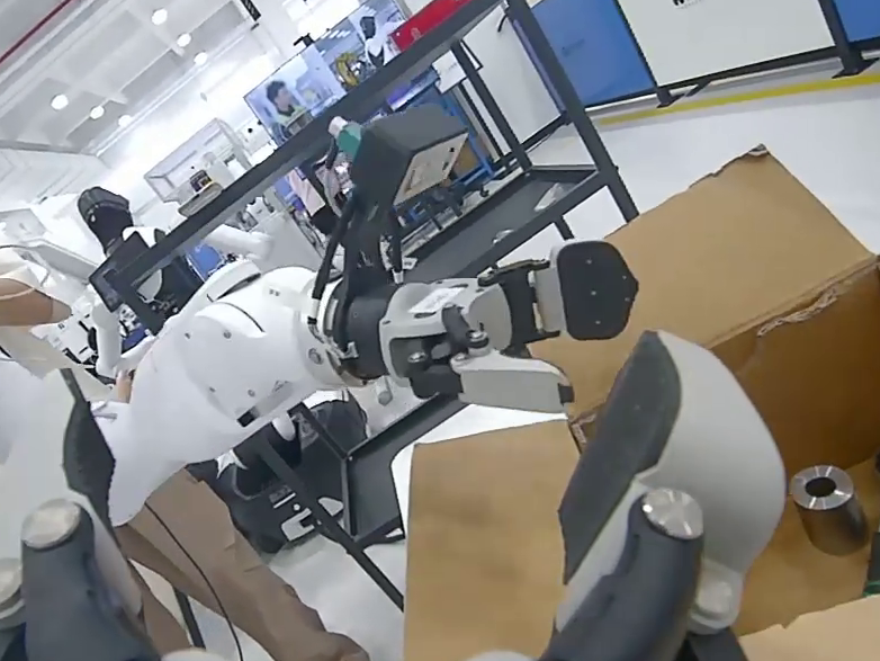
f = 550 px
Before I do anything, I need to know how wide the short metal cylinder at (827, 508) is. 0.038 m.
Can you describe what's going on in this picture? A white and black robot arm reaches across a bright indoor workspace, with the fingers of another gripper in the foreground near an open cardboard box. Behind the arm are a dark metal frame, other robotic equipment and a screen, and part of a person in brown trousers is visible at the left. Blue and white panels stand along the back, with a yellow line on the floor.
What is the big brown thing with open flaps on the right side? It is an open cardboard box.
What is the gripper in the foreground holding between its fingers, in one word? Nothing
Roughly how long would you say the short metal cylinder at (827, 508) is? 0.062 m.
